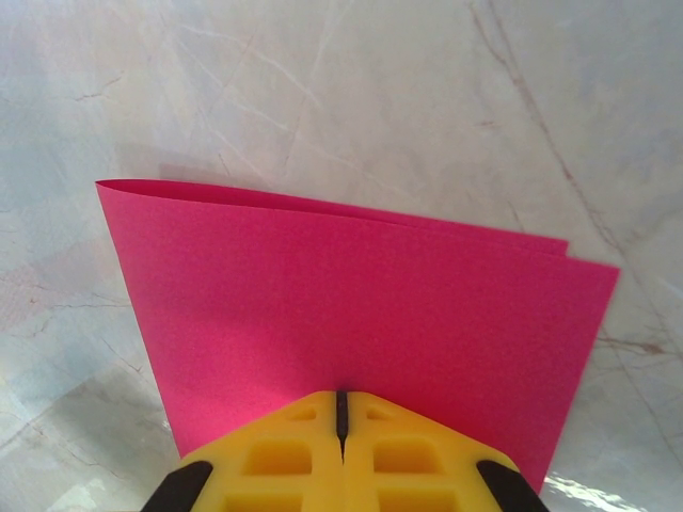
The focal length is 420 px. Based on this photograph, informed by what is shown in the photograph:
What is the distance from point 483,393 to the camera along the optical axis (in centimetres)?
7.5

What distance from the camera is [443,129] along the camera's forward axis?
6.1 centimetres

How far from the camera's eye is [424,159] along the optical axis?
0.210 feet

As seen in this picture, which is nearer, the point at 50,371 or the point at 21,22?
the point at 21,22

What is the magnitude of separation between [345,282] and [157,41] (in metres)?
0.057

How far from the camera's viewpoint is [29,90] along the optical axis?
0.327 feet

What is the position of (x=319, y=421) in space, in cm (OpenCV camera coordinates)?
(-0.3, 3.0, 7.6)

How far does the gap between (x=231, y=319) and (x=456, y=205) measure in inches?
2.19

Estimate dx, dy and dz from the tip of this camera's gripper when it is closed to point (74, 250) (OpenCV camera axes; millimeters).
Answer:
(-76, -37, 26)

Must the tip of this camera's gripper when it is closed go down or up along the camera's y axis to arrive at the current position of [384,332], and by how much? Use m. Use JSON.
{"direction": "up", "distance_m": 0.021}

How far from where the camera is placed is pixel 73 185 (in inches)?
4.20

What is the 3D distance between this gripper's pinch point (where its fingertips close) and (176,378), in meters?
0.049

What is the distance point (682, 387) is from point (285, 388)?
2.85 inches

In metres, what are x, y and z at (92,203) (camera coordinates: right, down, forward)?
(-0.062, -0.014, 0.106)

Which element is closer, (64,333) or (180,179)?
(180,179)

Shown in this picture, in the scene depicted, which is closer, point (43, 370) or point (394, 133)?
point (394, 133)

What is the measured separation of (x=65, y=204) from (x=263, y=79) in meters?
0.074

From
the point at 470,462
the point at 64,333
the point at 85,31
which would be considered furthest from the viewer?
the point at 64,333

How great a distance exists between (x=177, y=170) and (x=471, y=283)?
63 mm

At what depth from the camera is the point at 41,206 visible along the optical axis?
0.385 ft

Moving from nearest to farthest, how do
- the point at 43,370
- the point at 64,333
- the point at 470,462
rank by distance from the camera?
the point at 470,462 → the point at 64,333 → the point at 43,370

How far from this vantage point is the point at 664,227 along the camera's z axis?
0.176 feet

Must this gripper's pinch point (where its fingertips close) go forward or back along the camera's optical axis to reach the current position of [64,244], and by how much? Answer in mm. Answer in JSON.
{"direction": "forward", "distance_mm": 27}

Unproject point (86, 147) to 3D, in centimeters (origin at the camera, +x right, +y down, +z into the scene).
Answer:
(-5.9, -2.6, 9.9)

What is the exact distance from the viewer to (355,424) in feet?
0.245

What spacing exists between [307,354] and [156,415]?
0.255ft

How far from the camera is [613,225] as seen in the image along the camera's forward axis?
5.6cm
